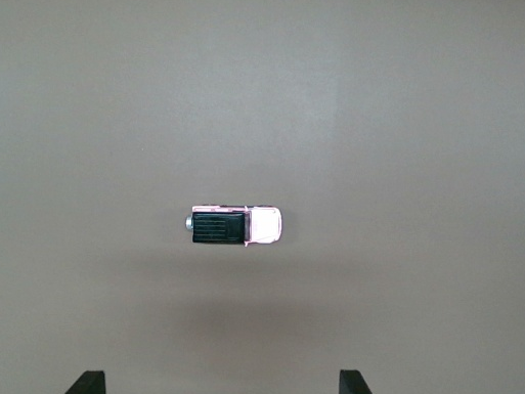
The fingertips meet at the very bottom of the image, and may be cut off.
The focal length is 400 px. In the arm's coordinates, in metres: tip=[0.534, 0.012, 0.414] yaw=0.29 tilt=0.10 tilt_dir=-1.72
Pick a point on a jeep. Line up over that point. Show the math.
Jeep: at (235, 225)
Going straight down, the gripper lands at: (253, 223)
Error right in the picture ≈ -0.023 m
Error up in the picture ≈ 0.001 m
Picture right, in the arm's axes = (cos(yaw), sin(yaw)) = (cos(0.29), sin(0.29)) = (0.958, 0.286)
Picture up, in the arm's axes = (-sin(yaw), cos(yaw)) = (-0.286, 0.958)
Move = error right · picture right + error up · picture up = -0.023 · (0.958, 0.286) + 0.001 · (-0.286, 0.958) = (-0.022, -0.006) m
Target = tip + move = (0.534, 0.012) + (-0.022, -0.006) = (0.512, 0.006) m
Distance to move = √((-0.022)² + (-0.006)²) = 0.023 m
Lined up before moving (within 0.02 m)? 0.023 ≥ 0.02, so no
